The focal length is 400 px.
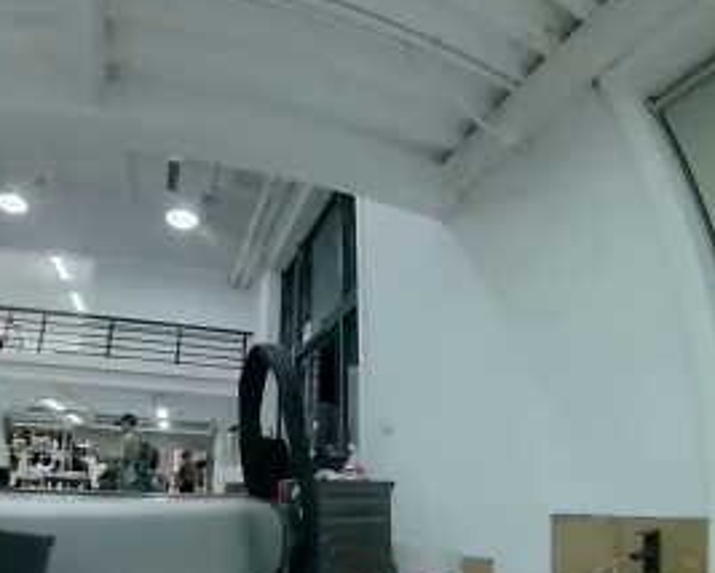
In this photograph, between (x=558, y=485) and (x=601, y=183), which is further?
(x=601, y=183)

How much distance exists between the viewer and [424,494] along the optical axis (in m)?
2.076

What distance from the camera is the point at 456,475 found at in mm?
1893

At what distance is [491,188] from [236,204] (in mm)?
4301

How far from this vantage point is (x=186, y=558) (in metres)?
0.068

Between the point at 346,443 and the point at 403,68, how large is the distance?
9.932ft

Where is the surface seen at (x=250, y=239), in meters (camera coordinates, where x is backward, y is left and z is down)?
(-6.162, 1.601, -0.746)

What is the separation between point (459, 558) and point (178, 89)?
265.7 centimetres

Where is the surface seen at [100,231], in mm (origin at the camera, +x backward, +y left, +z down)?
(-5403, 3686, -974)

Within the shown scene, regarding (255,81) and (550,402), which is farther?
(255,81)

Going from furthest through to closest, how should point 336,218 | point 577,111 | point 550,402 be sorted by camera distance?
point 336,218 → point 577,111 → point 550,402

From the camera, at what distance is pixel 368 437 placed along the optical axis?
2.814 metres

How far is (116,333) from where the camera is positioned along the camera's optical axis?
18.444ft

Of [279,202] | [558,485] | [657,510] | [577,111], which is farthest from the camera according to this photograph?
[279,202]

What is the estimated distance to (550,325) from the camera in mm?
1646

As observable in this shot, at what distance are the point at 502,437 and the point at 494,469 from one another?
156mm

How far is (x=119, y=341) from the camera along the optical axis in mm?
5601

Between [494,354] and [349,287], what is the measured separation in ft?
8.078

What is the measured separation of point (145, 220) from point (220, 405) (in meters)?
2.933

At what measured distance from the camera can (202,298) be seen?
6368mm

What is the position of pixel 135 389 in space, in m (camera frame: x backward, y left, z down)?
(-4.955, 3.063, 1.300)

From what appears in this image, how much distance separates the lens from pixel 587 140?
1649mm

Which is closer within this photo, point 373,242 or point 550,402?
point 550,402
